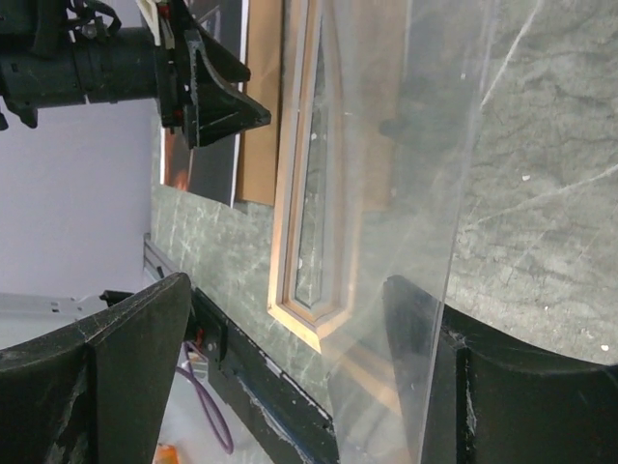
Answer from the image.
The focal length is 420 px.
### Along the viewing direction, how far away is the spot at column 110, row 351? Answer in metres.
About 0.087 m from the camera.

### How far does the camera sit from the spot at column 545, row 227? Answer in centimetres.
23.1 cm.

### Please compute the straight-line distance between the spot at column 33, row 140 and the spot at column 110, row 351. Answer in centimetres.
~76.6 cm

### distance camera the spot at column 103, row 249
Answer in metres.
It's 0.824 m away.

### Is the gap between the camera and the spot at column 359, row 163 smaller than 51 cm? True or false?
true

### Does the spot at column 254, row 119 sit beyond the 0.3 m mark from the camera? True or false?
true

